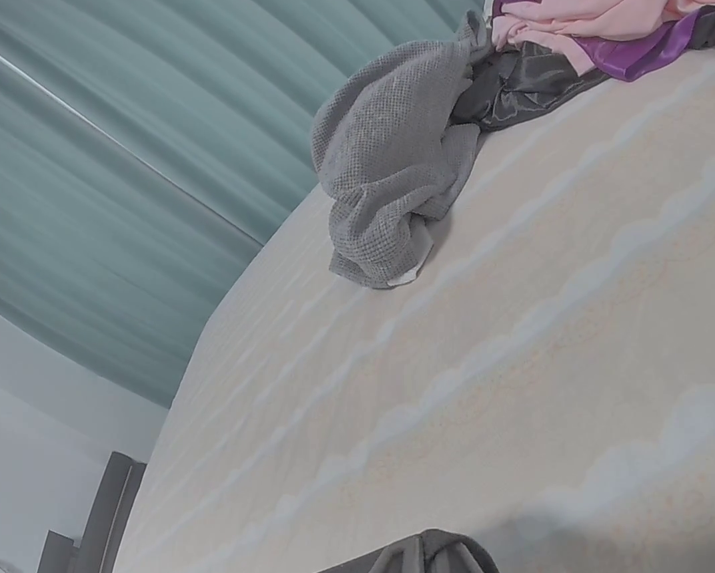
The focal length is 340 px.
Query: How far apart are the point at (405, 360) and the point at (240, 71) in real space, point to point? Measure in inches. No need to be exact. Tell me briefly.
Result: roughly 57 inches
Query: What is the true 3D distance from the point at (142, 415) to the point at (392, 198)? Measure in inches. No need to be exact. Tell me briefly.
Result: They're about 106 inches apart.
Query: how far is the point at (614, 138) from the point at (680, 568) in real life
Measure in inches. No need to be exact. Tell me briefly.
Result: Looks like 9 inches.
